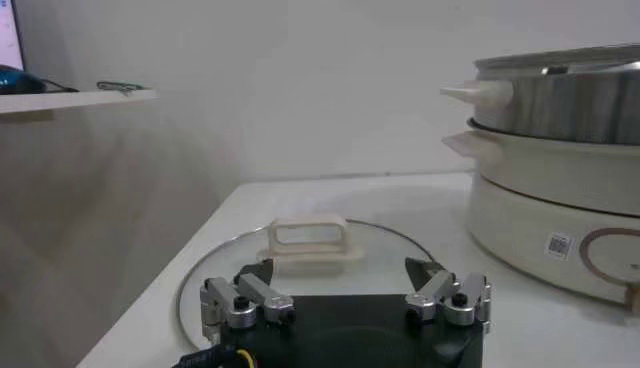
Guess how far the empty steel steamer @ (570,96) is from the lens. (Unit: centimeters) 26.5 centimeters
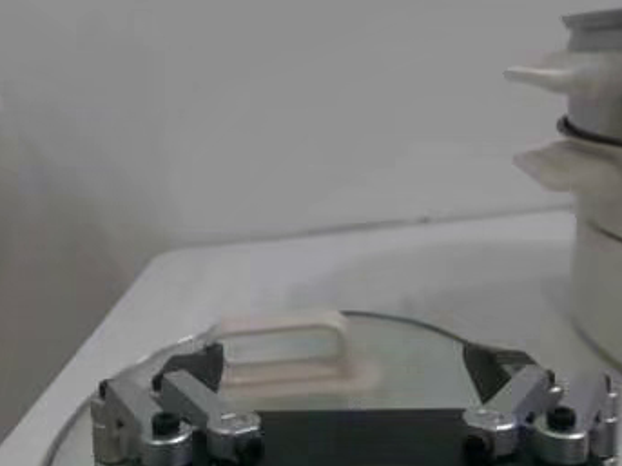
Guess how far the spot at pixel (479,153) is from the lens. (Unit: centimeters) 69.6 centimeters
